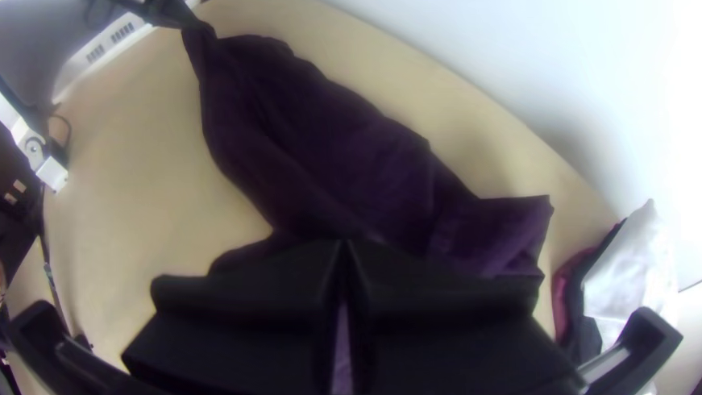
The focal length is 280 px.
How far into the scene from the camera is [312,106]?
0.354m

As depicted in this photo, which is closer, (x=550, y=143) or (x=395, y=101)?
(x=395, y=101)

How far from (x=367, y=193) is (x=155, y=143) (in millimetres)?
329

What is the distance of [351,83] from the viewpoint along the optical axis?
0.402 m

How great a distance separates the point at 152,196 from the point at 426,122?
399 mm

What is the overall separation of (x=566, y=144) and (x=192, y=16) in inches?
27.86

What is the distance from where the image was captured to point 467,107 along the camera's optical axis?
1.290ft

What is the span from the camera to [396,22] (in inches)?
21.85

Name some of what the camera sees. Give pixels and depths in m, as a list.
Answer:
- t-shirt (322, 142): 0.331 m

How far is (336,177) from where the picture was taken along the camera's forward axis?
0.312 metres

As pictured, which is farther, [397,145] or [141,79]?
[141,79]

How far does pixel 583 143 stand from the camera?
0.407 m

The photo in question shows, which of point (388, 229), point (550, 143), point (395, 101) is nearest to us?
point (388, 229)

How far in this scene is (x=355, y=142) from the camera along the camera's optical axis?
32.8 centimetres

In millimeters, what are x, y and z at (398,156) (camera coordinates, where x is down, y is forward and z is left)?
(-47, 319, -56)

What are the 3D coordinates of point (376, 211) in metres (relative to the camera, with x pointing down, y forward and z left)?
(0.015, 0.296, -0.027)

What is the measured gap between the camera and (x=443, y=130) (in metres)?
0.370

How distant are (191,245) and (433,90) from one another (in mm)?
411
